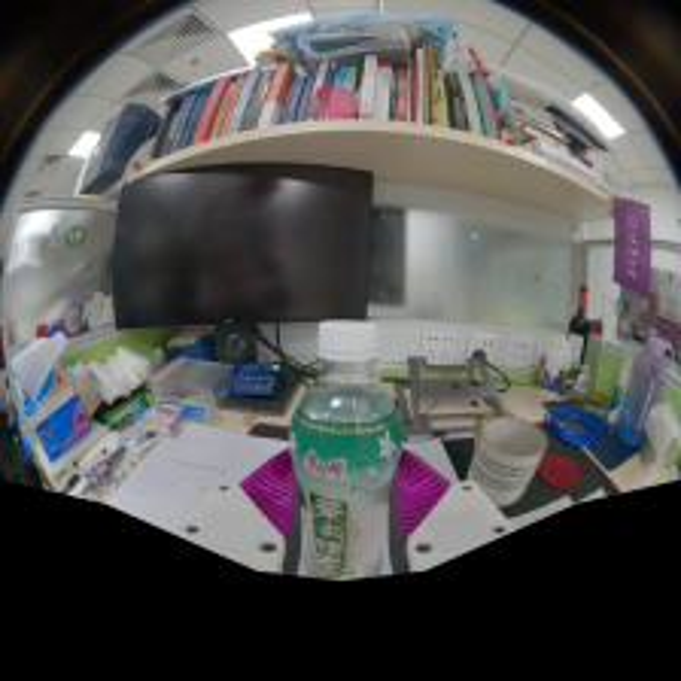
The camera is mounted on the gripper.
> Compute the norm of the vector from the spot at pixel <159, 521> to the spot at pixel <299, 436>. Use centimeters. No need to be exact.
25 cm
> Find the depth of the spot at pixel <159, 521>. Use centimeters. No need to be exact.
18 cm
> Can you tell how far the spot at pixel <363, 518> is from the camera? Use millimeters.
107 mm
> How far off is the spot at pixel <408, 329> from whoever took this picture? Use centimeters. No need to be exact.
58 cm
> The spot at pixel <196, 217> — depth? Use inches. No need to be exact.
16 in
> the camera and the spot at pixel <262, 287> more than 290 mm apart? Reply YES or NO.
YES
